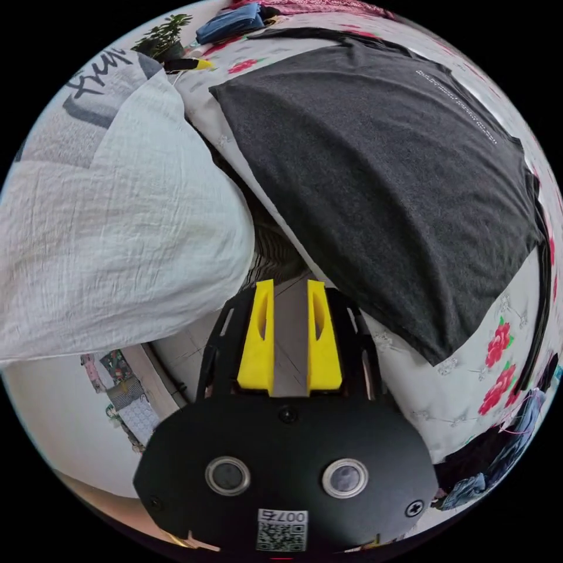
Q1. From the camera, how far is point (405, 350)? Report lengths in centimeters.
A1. 10.6 centimeters

